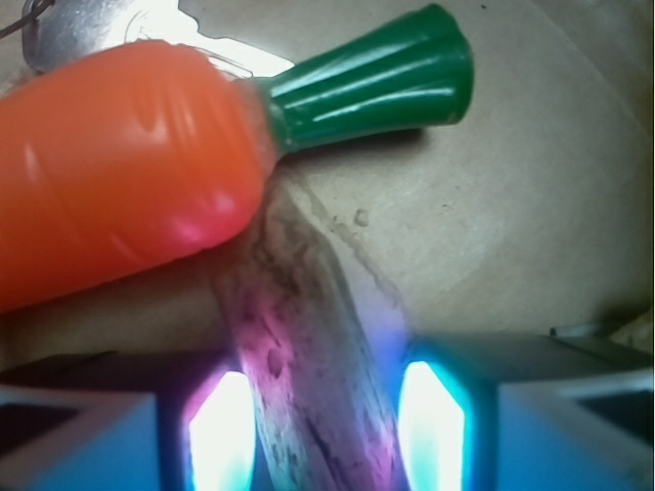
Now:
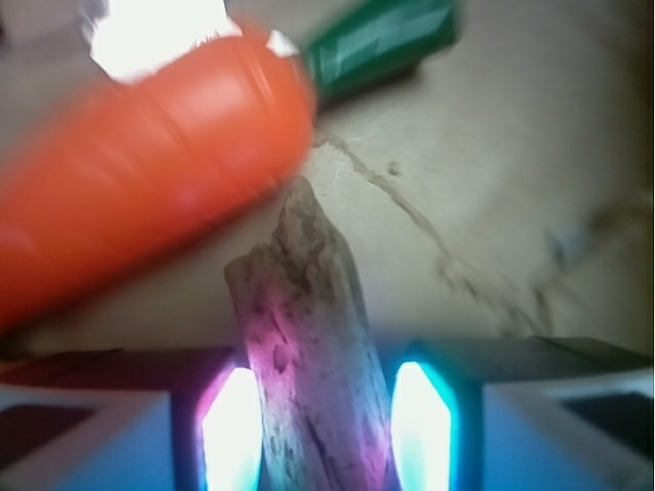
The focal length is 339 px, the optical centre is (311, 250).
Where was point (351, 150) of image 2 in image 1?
[311, 189]
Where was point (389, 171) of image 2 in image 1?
[354, 219]
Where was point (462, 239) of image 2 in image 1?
[432, 313]
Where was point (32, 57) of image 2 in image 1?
out of view
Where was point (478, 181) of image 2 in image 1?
[462, 246]
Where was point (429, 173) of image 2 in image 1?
[403, 228]
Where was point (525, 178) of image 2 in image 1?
[520, 249]
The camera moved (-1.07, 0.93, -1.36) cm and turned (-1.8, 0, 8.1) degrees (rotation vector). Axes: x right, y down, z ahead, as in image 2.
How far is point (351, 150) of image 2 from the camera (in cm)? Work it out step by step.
In image 1: (311, 189)
Lens distortion: small
With the camera's turn undone = (311, 189) rotated by (1.8, 0, -8.1) degrees = (302, 179)
Disparity in x = 302 - 351 = -49 px
Pixels from centre = 302 - 311 = -9 px
Depth = (focal length * move right - pixels from centre * move ahead) / disparity = (339 * (-1.07) - (-9) * (-1.36)) / (-49) = (-362.73 - 12.24) / (-49) = -374.97 / (-49) = 7.7 cm
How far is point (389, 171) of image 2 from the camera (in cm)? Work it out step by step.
In image 1: (354, 219)
Lens distortion: small
With the camera's turn undone = (354, 219) rotated by (1.8, 0, -8.1) degrees = (349, 202)
Disparity in x = 349 - 389 = -40 px
Pixels from centre = 349 - 311 = 38 px
Depth = (focal length * move right - pixels from centre * move ahead) / disparity = (339 * (-1.07) - 38 * (-1.36)) / (-40) = (-362.73 - (-51.68)) / (-40) = -311.05 / (-40) = 7.8 cm
